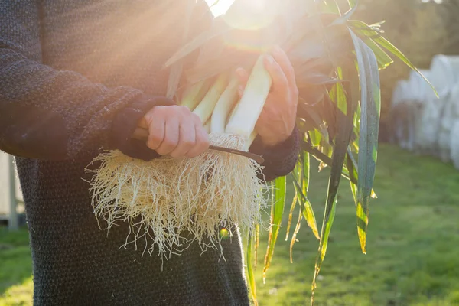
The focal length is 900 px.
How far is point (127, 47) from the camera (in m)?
1.483
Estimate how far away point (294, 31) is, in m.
1.623
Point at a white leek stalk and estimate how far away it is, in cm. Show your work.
Position in the image: (251, 101)
Endpoints: (238, 134), (263, 56)
Size in the image = sqrt((263 - 238)**2 + (134 - 56)**2) = 82 px
Actual size ~ 13.0 cm
Distance = focal length * actual size / size in the image = 900 * 13.0 / 82 = 142.7 cm
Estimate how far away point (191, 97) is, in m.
1.504
